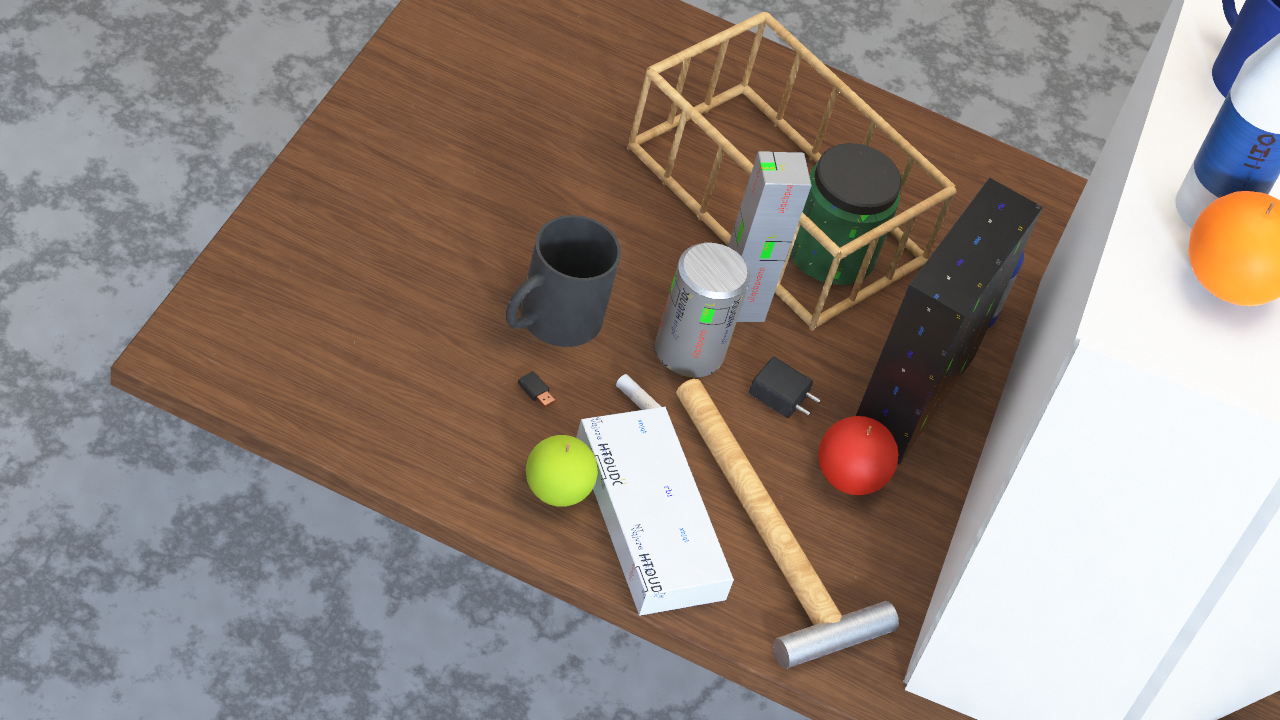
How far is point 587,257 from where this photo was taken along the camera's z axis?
7.549 feet

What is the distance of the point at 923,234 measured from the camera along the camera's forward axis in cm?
246.3

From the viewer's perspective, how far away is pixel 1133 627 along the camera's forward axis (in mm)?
1961

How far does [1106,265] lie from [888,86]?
5.597ft

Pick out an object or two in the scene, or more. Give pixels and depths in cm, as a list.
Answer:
- plug (536,389): 224.2 cm
- mug (567,282): 222.1 cm

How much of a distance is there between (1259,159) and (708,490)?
0.63 meters

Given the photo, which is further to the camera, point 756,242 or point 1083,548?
point 756,242

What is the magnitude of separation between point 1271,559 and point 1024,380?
30.4 centimetres

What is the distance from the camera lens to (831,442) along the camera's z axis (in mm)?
2210

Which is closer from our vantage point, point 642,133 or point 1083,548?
point 1083,548

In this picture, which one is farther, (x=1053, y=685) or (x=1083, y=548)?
(x=1053, y=685)

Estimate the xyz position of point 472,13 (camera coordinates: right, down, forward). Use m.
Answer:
(-0.171, -0.354, 2.543)

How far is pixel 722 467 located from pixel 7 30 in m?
1.47

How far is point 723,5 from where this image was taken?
3535mm

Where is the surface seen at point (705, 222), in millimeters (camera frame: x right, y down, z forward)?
(63, -133, 2411)

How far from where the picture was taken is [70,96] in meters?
3.20

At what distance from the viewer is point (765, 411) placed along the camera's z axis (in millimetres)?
2286

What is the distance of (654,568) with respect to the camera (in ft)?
6.93
